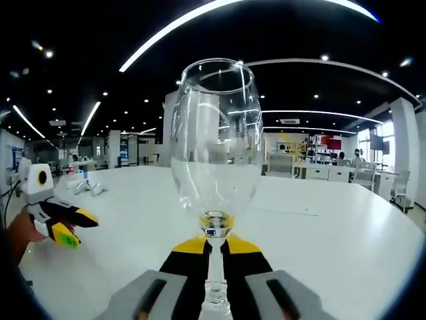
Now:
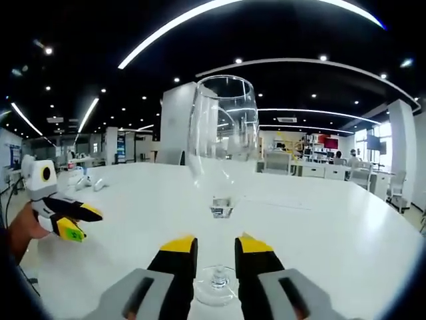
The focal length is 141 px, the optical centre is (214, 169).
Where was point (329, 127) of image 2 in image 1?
[331, 127]
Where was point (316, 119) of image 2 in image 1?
[319, 120]
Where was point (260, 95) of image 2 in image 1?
[262, 96]
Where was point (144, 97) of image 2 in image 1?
[146, 100]
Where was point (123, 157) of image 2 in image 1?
[126, 160]
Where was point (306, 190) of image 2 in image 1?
[311, 194]
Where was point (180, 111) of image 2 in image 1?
hidden
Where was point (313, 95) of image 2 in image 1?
[316, 96]
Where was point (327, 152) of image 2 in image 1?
[330, 153]
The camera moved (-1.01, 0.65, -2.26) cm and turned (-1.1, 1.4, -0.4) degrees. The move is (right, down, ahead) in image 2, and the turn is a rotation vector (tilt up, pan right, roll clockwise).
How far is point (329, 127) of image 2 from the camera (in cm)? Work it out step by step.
Match in image 1: (331, 127)
Lens distortion: too large to triangulate
Depth by eye ≈ 382.1 cm
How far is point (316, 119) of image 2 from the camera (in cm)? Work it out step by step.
Match in image 1: (319, 120)
Lens distortion: too large to triangulate
Depth by eye ≈ 402.5 cm
